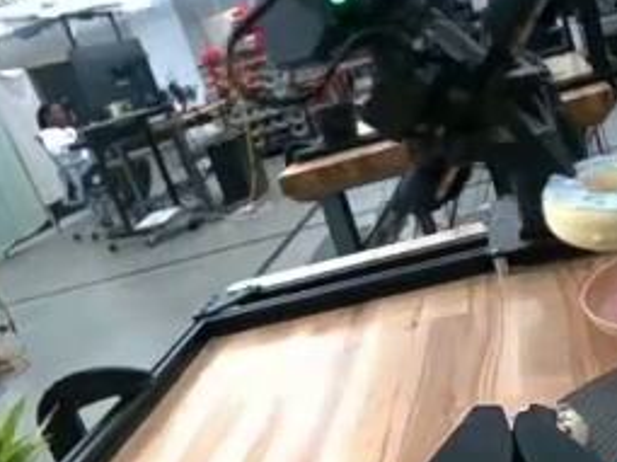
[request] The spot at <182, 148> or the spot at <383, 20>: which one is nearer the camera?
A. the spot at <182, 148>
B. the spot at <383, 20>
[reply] B
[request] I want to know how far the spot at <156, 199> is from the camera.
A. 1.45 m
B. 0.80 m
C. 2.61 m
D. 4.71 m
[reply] D
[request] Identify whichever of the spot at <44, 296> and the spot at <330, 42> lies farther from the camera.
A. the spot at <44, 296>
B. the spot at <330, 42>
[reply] A
